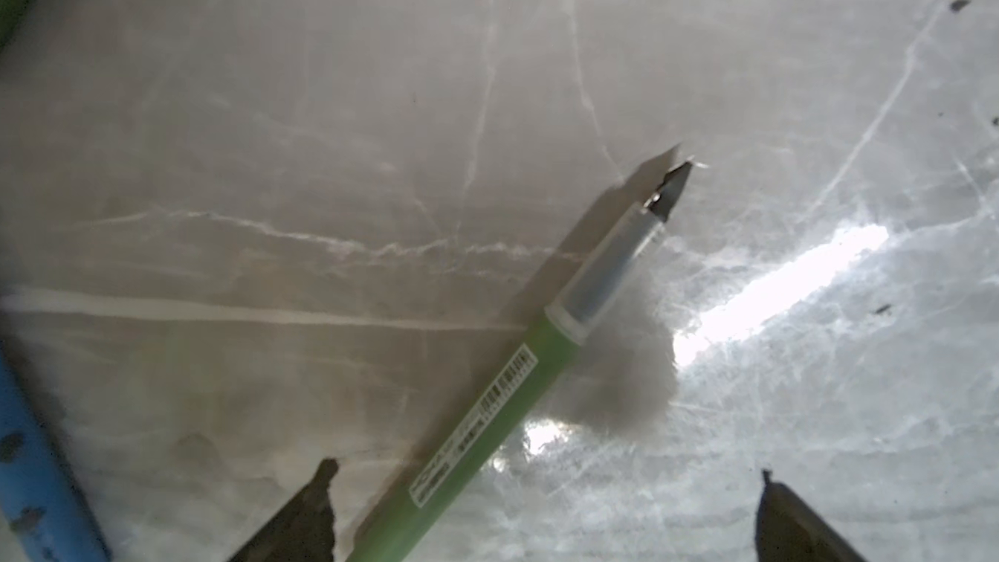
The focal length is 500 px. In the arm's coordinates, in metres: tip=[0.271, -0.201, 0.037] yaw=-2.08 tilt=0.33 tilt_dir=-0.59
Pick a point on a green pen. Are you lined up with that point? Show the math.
Green pen: at (420, 499)
Going straight down, the gripper lands at: (535, 435)
Gap right in the picture ≈ -0.027 m
Gap up in the picture ≈ -0.009 m
Picture right, in the arm's axes = (cos(yaw), sin(yaw)) = (cos(-2.08), sin(-2.08)) = (-0.487, -0.873)
Picture up, in the arm's axes = (-sin(yaw), cos(yaw)) = (0.873, -0.487)
Move = gap right × picture right + gap up × picture up = -0.027 × (-0.487, -0.873) + (-0.009) × (0.873, -0.487) = (0.005, 0.028) m
Goal = tip + move = (0.271, -0.201) + (0.005, 0.028) = (0.276, -0.173) m
Length of the move = √(0.005² + 0.028²) = 0.028 m
Lined up (within 0.02 m)? 0.028 ≥ 0.02, so no
